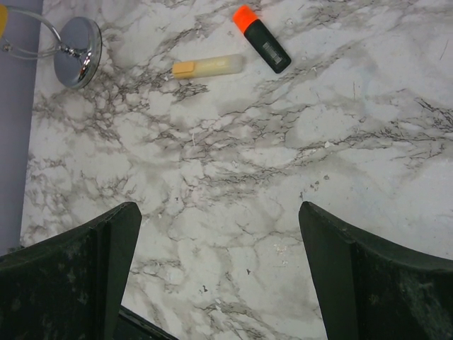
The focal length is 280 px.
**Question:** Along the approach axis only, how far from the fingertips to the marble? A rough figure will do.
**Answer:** 19cm

